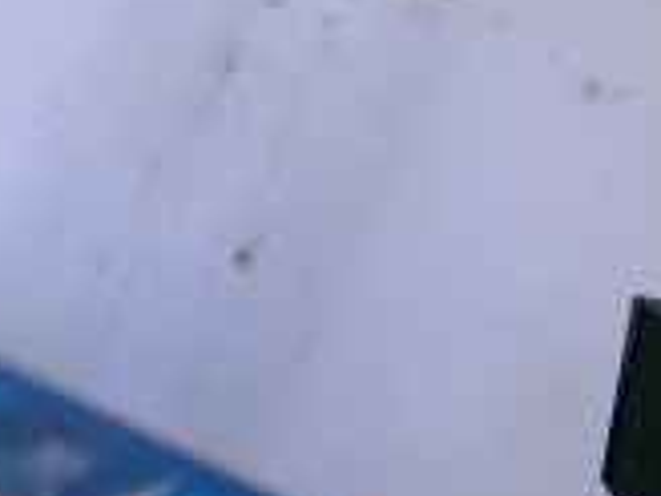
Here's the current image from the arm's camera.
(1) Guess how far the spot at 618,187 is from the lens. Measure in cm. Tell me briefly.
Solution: I'd estimate 34.2 cm.
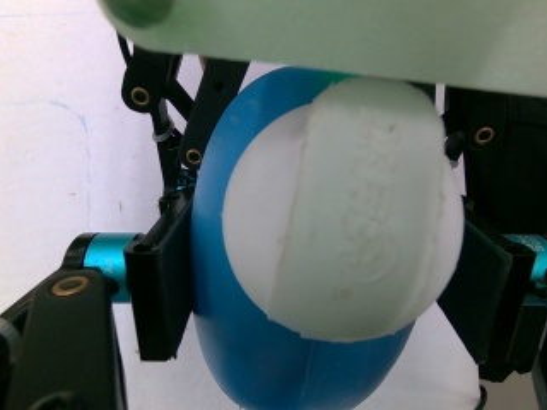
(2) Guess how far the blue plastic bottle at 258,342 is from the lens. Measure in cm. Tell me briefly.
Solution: I'd estimate 8.3 cm.
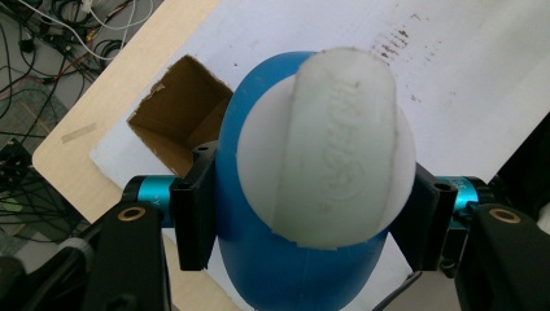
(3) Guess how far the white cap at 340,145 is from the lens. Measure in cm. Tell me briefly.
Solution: I'd estimate 5.9 cm.
